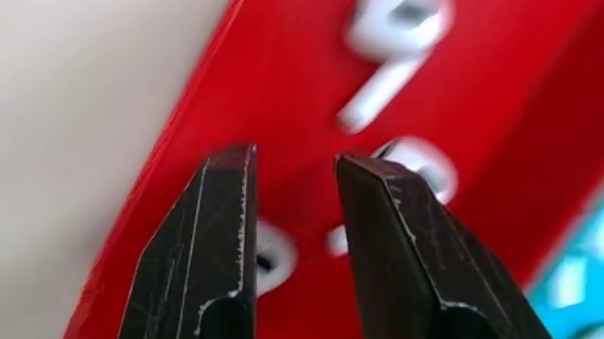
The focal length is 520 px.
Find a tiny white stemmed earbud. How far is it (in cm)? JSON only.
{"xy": [405, 15], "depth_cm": 9.8}
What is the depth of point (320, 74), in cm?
10.9
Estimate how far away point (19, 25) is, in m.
0.103
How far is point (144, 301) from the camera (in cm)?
6.1
